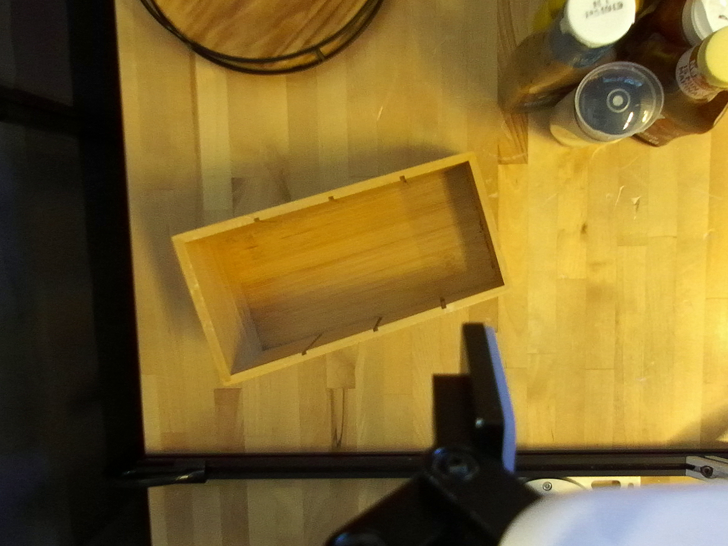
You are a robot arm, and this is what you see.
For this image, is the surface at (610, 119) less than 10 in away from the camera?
No
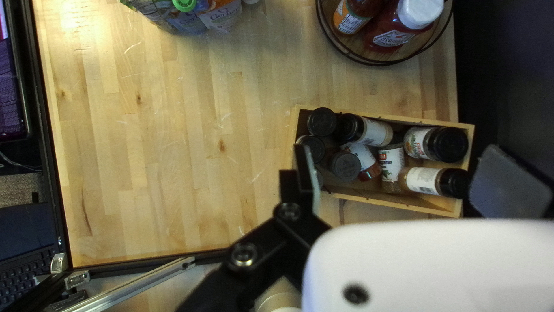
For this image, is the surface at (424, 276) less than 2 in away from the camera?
No
